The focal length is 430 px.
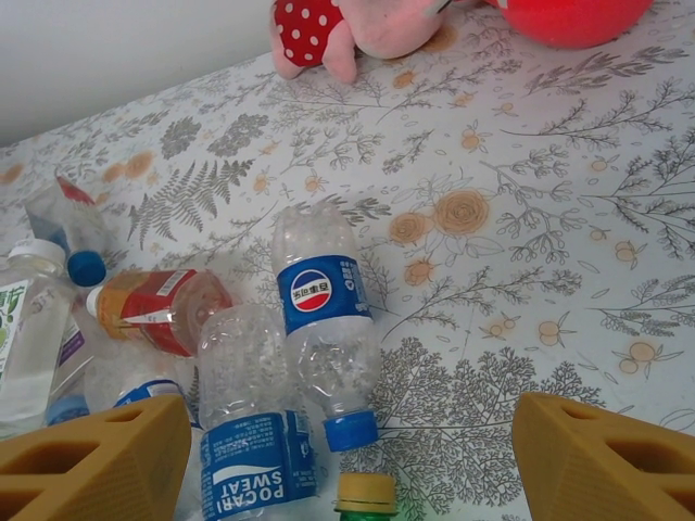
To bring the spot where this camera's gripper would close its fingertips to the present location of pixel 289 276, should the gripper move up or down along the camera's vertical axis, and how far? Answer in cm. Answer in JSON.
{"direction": "up", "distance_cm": 2.4}

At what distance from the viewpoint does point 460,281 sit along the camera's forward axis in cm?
29.0

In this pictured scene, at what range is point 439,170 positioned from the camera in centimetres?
33.8

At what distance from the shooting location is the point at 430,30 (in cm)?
37.4

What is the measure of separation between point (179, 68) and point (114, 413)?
0.615m

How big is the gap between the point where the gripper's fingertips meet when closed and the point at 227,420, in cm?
17.0

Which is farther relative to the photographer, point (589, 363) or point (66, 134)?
point (66, 134)

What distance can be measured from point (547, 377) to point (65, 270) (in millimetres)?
402

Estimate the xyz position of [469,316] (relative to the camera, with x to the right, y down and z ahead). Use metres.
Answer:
(0.078, 0.037, 0.277)

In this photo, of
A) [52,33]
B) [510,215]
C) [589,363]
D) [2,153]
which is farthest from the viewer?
[2,153]

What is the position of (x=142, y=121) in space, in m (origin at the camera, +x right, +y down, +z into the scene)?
(-0.265, -0.178, 0.546)

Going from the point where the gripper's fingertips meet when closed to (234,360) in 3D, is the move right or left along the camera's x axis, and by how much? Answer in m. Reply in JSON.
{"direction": "left", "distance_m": 0.070}

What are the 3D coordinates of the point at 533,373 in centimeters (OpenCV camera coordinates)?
(10.8, 6.7, 24.8)

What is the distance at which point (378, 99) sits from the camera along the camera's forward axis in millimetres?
402

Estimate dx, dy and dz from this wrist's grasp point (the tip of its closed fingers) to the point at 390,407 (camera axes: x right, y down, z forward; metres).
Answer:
(0.026, 0.059, 0.176)

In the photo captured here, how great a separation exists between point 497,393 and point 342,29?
342 millimetres

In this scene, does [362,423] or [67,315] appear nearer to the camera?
[362,423]

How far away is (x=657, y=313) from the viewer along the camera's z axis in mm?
239

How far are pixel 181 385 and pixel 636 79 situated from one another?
41.0 cm

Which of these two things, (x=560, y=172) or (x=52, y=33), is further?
(x=52, y=33)

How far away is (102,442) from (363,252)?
26.8 centimetres

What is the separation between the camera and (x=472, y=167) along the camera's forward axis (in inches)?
12.93

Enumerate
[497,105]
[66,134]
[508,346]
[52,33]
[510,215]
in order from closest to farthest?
1. [508,346]
2. [510,215]
3. [497,105]
4. [52,33]
5. [66,134]

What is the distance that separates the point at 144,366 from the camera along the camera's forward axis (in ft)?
0.987

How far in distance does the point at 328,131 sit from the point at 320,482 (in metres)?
0.296

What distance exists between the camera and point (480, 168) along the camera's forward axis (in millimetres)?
325

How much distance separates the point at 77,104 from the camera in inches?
25.67
